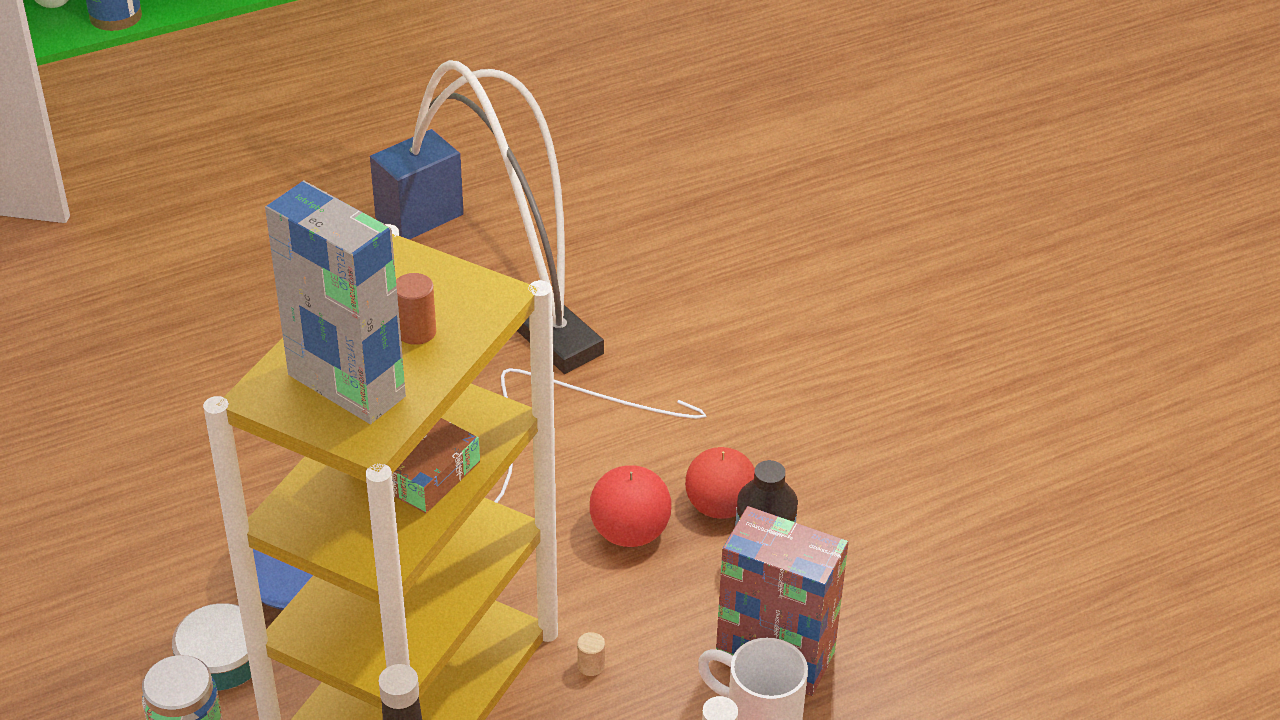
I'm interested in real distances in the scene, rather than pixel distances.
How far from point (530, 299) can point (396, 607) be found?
27.3cm

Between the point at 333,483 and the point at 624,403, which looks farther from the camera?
the point at 624,403

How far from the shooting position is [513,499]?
2.154 m

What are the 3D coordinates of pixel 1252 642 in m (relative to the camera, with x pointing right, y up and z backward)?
(0.597, -0.275, -2.030)

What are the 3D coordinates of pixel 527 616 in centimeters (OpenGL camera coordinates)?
(-10.9, -24.9, -201.8)

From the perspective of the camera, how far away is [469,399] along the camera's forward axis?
1.827m

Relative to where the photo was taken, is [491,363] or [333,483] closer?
[333,483]

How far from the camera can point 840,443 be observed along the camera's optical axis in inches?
87.42

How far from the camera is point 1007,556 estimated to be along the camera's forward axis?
6.912 ft

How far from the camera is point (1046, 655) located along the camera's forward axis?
201.4 cm

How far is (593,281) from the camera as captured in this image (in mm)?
2407

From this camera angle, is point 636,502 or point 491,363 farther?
point 491,363

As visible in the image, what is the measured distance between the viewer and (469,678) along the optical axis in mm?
1962

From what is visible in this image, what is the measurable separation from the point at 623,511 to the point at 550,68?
2.791 feet

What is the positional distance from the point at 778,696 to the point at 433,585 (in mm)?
325

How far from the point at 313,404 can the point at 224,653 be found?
17.28 inches

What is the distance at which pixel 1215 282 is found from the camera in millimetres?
2423

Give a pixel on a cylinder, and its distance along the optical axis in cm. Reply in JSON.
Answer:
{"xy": [591, 654], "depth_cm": 196.4}
